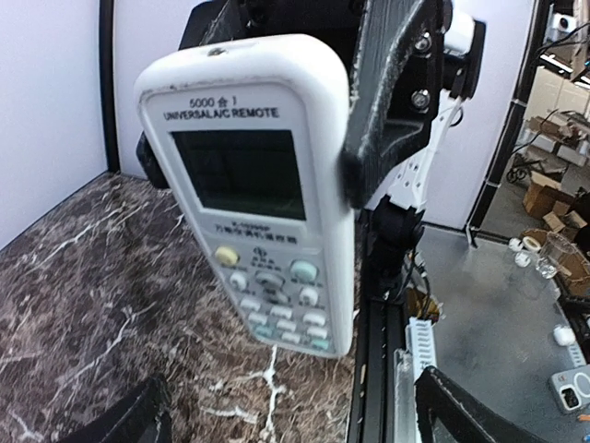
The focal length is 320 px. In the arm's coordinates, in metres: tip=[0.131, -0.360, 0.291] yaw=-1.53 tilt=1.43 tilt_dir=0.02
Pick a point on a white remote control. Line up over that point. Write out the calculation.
White remote control: at (244, 117)
Where the gripper would land: (294, 390)
Gap right in the picture: about -0.019 m
Gap up in the picture: about 0.009 m
Picture right, in the arm's axes = (cos(yaw), sin(yaw)) = (cos(-1.53), sin(-1.53)) = (0.041, -0.999)
Picture up, in the arm's axes = (-sin(yaw), cos(yaw)) = (0.999, 0.041)
Move = gap right * picture right + gap up * picture up = -0.019 * (0.041, -0.999) + 0.009 * (0.999, 0.041) = (0.008, 0.019) m
Target = tip + move = (0.131, -0.360) + (0.008, 0.019) = (0.139, -0.341) m
Distance to move = sqrt(0.008^2 + 0.019^2) = 0.021 m
Lined up before the move (within 0.02 m)? 0.021 >= 0.02, so no
